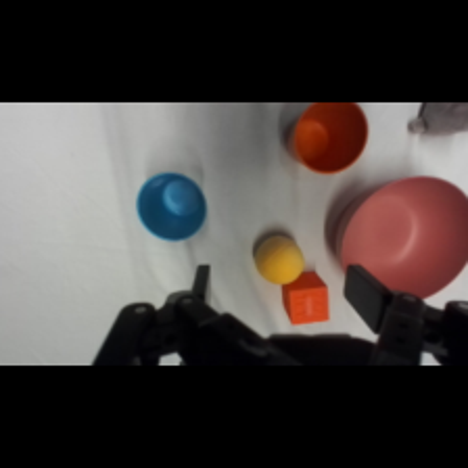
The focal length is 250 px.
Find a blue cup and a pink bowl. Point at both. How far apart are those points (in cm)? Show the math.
Blue cup: at (172, 207), depth ≈ 36.3 cm
Pink bowl: at (412, 235), depth ≈ 38.3 cm
Gap across the image ≈ 36.1 cm
Depth gap = 38.3 - 36.3 = 2.0 cm
Total distance = sqrt(gap across the image^2 + depth gap^2) = sqrt(36.1^2 + 2.0^2) = 36.2 cm
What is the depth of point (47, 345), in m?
0.43
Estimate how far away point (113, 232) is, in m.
0.38
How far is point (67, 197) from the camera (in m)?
0.36
